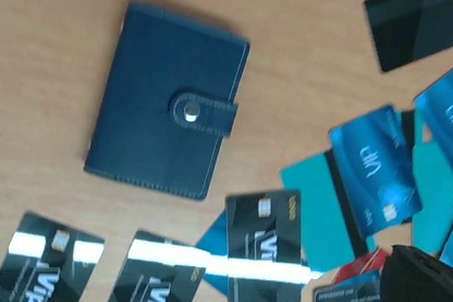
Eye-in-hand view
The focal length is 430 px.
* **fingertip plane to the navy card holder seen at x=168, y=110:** 15.7cm.
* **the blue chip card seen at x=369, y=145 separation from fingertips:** 24.6cm.
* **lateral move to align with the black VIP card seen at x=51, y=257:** Left by 8.4cm.
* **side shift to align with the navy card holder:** Left by 1.0cm.
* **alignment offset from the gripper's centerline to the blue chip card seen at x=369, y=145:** Right by 13.0cm; down by 7.9cm.
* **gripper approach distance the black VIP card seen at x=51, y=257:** 12.9cm.
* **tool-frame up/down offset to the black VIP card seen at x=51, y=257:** Down by 12.5cm.
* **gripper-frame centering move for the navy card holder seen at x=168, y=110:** Left by 1.0cm; down by 3.5cm.
